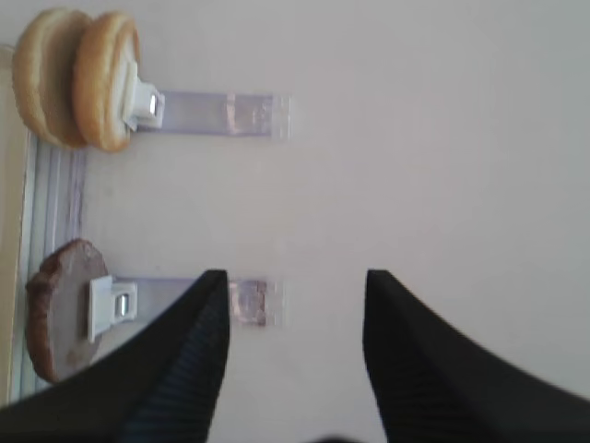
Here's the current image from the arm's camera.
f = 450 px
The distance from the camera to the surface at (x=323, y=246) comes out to 361 mm.
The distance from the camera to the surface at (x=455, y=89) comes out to 370 mm.
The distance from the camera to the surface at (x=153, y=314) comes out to 355 mm.
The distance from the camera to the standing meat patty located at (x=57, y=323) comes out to 276 mm.
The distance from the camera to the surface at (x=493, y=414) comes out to 57 mm.
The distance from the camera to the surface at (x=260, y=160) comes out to 363 mm.
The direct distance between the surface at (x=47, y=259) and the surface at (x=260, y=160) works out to 165 mm.
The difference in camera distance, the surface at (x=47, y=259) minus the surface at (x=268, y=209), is -80 mm.
